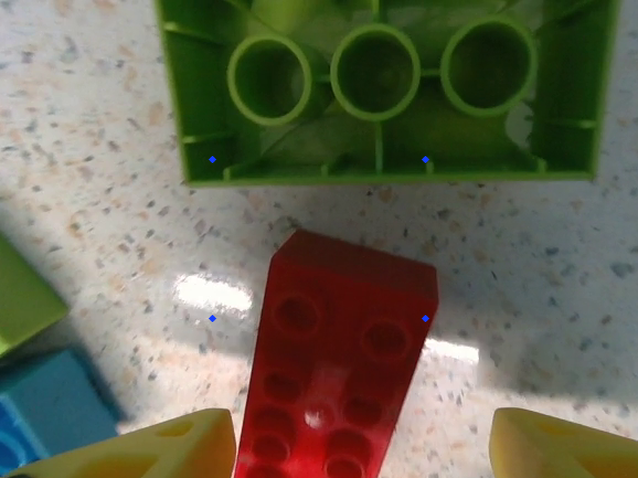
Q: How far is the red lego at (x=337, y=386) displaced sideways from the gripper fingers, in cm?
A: To be in line with the red lego at (x=337, y=386), the fingertips should slide 0.5 cm left.
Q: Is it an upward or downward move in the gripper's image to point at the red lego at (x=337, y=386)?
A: Aiming the end effector at the red lego at (x=337, y=386) requires, in the camera image, a move up.
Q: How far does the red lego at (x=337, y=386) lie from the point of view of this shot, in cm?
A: Relative to the camera, the red lego at (x=337, y=386) sits at a depth of 8.5 cm.
